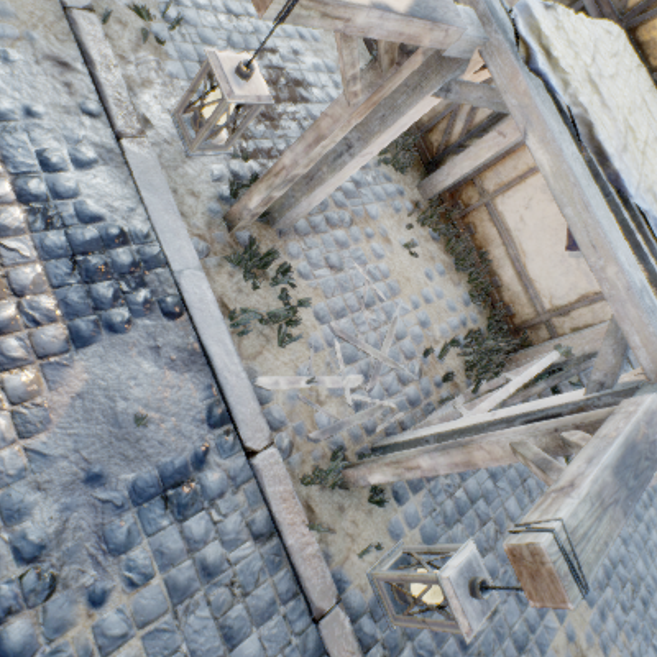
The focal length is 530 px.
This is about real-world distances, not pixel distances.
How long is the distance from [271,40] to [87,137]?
10.1 ft

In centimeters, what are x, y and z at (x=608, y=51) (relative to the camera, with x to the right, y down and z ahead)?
(254, -252, 440)

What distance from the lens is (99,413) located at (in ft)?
13.5

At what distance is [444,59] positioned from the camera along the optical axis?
11.9 feet

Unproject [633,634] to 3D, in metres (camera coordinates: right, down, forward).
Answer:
(3.98, 3.94, 7.04)

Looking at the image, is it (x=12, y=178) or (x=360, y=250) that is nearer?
(x=12, y=178)

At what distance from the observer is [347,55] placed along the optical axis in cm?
298

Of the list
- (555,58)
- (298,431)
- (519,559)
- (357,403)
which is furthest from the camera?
(357,403)

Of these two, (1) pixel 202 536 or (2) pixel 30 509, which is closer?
(2) pixel 30 509

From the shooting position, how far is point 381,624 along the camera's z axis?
4.97 m

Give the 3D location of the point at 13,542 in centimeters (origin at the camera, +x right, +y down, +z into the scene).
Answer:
(-199, 134, 362)

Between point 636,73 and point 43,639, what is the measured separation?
654 cm

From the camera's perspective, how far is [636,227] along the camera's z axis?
12.1ft

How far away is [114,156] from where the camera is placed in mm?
4783

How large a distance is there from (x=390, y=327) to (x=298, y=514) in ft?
7.72

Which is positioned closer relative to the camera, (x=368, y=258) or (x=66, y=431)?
(x=66, y=431)

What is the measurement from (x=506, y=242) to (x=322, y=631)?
5.08 metres

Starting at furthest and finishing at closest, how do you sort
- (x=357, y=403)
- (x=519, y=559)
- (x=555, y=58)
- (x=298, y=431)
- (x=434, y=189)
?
(x=434, y=189), (x=357, y=403), (x=298, y=431), (x=555, y=58), (x=519, y=559)

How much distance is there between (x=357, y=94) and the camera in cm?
353

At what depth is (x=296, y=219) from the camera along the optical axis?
18.2 ft

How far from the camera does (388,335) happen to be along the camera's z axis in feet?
20.0

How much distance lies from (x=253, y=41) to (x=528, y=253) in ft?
14.8

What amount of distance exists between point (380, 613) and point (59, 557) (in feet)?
9.09
